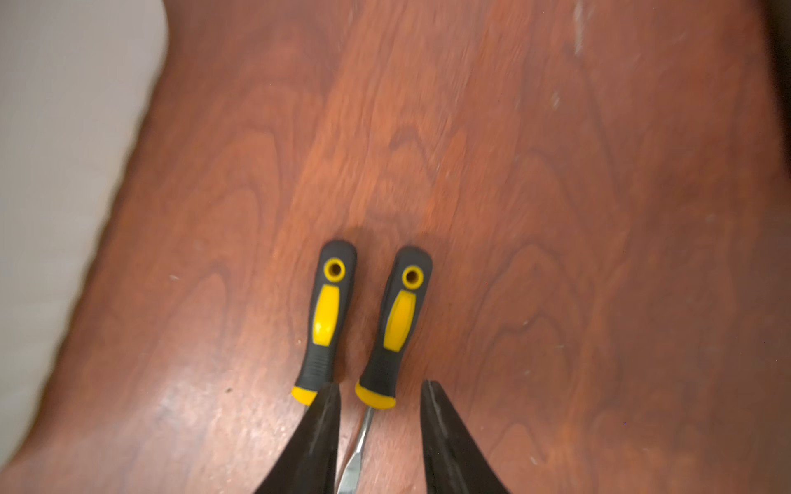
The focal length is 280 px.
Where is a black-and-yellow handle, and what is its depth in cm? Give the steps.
Location: (331, 297)
Endpoints: (308, 319), (342, 326)
Span in the image = sqrt((342 - 308)^2 + (326 - 319)^2) = 35 px
Actual span: about 1.3 cm
Distance = focal length * actual span / span in the image = 280 * 1.3 / 35 = 10.4 cm
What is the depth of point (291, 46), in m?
0.127
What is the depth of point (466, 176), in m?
0.127
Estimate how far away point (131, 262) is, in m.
0.118
